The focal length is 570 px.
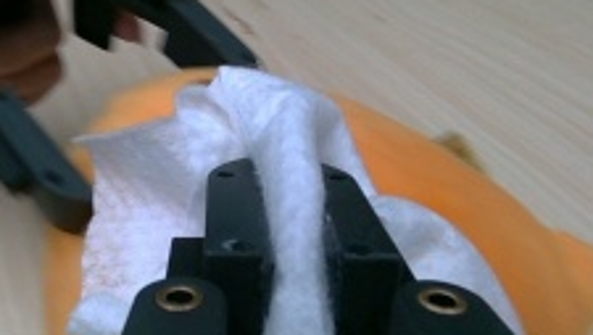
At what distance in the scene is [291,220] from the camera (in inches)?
3.43

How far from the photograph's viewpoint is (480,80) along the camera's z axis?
33.4 centimetres

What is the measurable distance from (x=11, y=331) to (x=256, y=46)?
227mm

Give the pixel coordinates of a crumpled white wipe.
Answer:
(188, 175)

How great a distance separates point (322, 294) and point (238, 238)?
0.015 m

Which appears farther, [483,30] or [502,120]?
[483,30]

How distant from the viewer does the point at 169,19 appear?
175 mm

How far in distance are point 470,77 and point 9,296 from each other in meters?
0.262

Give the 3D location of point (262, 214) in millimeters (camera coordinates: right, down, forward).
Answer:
(-5, 7, 84)

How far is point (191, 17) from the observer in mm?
169

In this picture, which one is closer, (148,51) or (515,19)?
(148,51)

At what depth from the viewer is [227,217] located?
8.1 centimetres

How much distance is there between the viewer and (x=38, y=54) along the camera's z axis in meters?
0.202

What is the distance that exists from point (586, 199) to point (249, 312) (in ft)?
0.755

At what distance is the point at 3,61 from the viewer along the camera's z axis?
192mm

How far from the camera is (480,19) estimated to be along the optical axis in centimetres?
38.7

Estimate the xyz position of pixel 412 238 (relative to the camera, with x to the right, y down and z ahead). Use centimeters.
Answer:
(1.8, 1.2, 9.7)
